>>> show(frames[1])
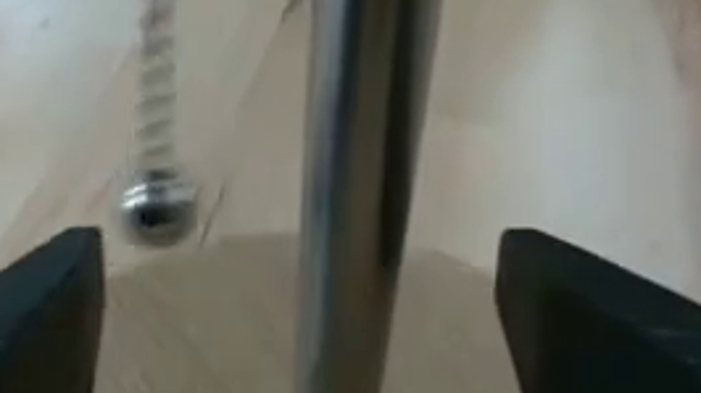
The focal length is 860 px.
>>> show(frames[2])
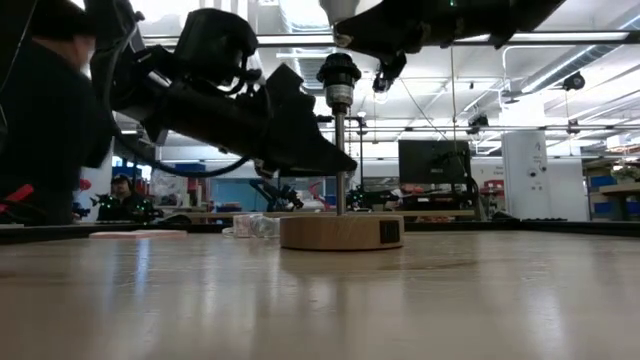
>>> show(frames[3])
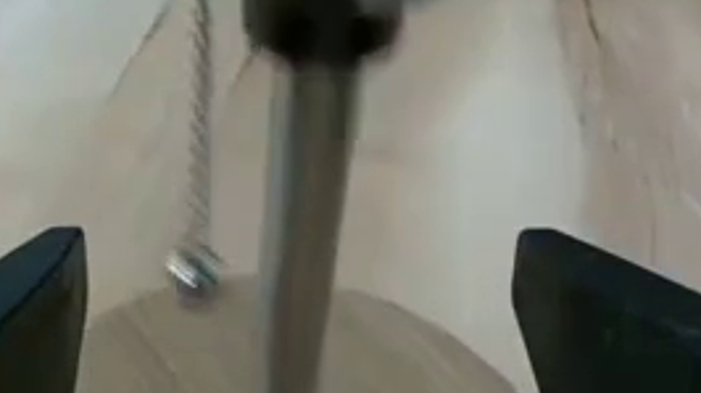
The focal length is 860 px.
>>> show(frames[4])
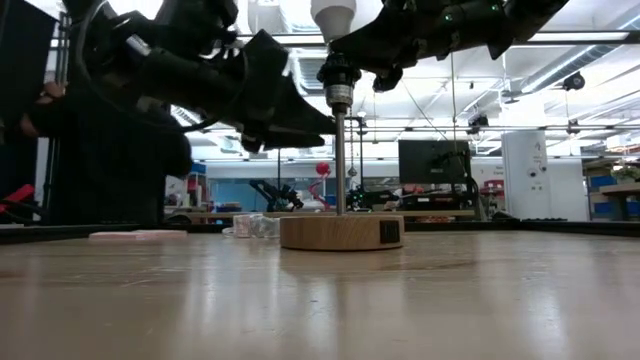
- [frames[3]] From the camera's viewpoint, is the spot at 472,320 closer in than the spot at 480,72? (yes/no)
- Yes
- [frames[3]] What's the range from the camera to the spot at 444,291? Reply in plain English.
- The range from the camera to the spot at 444,291 is 11.1in.
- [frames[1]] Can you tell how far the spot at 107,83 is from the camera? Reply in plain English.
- Along the camera's viewing axis, the spot at 107,83 is 11.1in out.
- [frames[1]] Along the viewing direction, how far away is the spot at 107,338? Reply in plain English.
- Relative to the camera, the spot at 107,338 sits at a depth of 8.2in.
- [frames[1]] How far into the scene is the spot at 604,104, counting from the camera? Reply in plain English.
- Seen from the camera, the spot at 604,104 lies at a depth of 11.5in.
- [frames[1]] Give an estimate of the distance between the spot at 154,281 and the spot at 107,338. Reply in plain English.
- The distance separating the spot at 154,281 and the spot at 107,338 is roughly 0.8in.
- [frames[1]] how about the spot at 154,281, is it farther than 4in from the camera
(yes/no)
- Yes
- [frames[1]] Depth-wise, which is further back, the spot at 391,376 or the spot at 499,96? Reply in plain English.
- Of the spot at 391,376 and the spot at 499,96, the more remote from the camera is the spot at 499,96.
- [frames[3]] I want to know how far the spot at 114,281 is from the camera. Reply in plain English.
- The depth at the spot at 114,281 is 10.5in.
